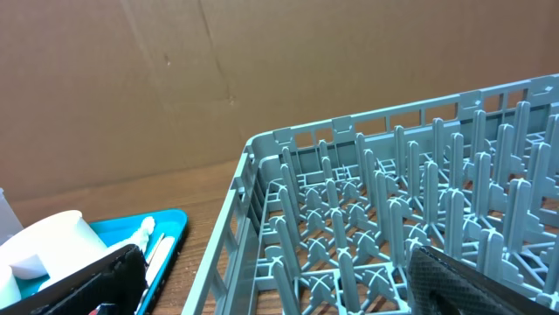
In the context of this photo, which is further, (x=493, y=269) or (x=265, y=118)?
(x=265, y=118)

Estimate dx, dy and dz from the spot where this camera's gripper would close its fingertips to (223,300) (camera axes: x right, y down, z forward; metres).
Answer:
(-0.045, 0.086, 0.141)

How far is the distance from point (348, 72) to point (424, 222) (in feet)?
1.068

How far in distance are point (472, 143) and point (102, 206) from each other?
69.3cm

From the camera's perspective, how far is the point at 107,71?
0.582m

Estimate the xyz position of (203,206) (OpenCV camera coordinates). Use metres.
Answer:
(-0.131, 0.089, 0.501)

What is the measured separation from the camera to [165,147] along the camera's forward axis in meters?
0.653

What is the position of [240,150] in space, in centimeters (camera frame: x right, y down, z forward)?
(-8.2, -1.4, 64.3)

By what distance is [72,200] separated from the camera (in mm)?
666

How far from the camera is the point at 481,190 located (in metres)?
0.308

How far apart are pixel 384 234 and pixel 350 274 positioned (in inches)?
4.73

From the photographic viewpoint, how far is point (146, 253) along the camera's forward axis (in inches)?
16.15

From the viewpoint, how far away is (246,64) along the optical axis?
558 mm

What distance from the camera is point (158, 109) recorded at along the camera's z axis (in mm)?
613

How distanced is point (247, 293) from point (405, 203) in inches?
9.08

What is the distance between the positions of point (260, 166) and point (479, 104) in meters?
0.336

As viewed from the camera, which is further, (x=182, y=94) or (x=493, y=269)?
(x=182, y=94)

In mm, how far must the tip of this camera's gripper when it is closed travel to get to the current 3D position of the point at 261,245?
271

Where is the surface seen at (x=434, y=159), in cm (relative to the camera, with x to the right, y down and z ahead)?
(23.1, 0.5, 41.3)

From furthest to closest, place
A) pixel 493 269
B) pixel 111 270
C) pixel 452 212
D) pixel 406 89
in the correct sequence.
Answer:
pixel 406 89
pixel 452 212
pixel 493 269
pixel 111 270

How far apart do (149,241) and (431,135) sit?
0.459m

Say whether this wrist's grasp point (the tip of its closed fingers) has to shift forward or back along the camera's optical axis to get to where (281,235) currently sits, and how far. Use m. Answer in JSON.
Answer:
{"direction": "forward", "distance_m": 0.175}

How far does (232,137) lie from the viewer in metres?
0.631

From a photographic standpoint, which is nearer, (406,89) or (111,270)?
(111,270)

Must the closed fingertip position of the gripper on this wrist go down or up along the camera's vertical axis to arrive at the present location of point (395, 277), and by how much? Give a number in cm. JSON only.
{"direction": "down", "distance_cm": 8.3}

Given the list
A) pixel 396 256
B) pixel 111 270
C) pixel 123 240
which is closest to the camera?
pixel 111 270

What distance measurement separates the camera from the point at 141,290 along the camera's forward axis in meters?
0.094
